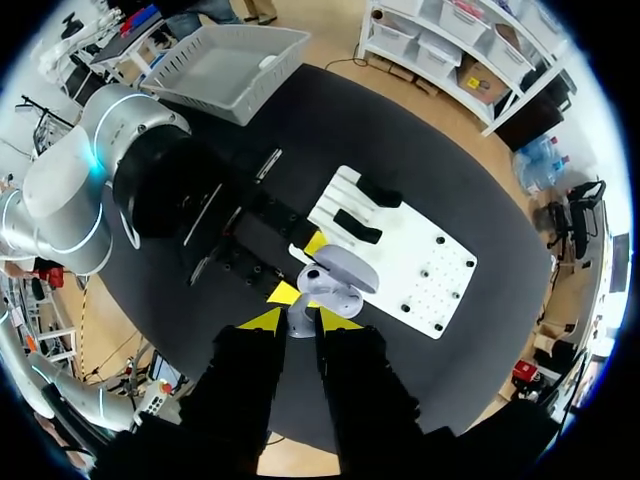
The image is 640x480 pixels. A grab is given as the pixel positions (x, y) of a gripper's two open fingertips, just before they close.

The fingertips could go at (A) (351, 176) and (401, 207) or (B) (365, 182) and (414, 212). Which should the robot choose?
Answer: A

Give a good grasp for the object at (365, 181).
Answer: [[368, 209], [380, 184]]

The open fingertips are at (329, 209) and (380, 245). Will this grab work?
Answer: Yes

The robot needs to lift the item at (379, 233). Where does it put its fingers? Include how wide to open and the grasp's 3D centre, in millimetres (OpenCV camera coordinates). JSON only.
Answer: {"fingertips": [[346, 241], [362, 216]], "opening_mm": 42, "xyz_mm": [65, -7, 291]}

